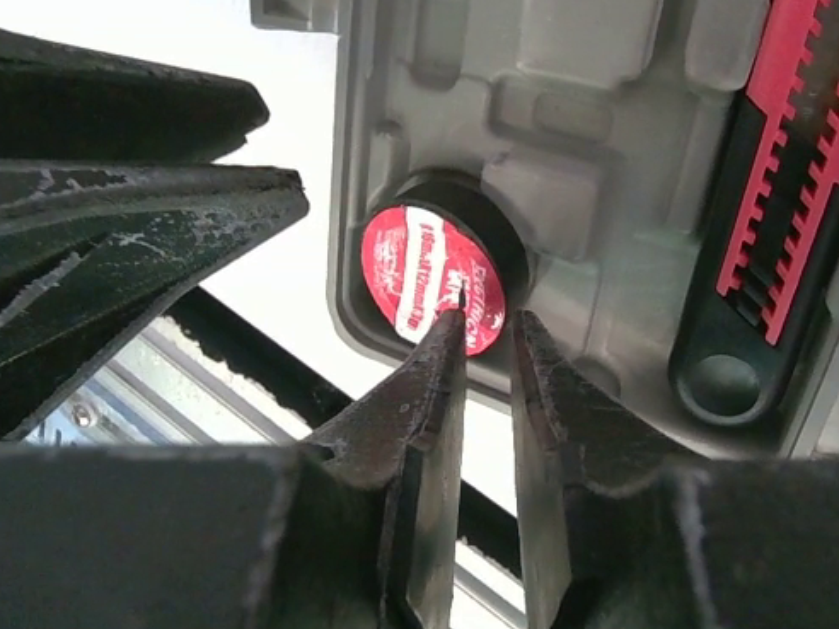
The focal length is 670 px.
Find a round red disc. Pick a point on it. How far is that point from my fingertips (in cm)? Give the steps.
Where the fingertips would meet: at (486, 320), depth ≈ 14.9 cm
Round red disc: at (418, 258), depth ≈ 16.3 cm
Forward = object depth - fingertip depth = 16.3 - 14.9 = 1.4 cm
Right of the fingertips ≈ -1.7 cm
Down from the fingertips ≈ -1.4 cm
Total distance = sqrt(forward^2 + right^2 + down^2) = sqrt(1.4^2 + (-1.7)^2 + (-1.4)^2) = 2.6 cm
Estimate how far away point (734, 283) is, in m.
0.136
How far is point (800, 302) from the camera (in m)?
0.132
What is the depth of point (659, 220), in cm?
15.2
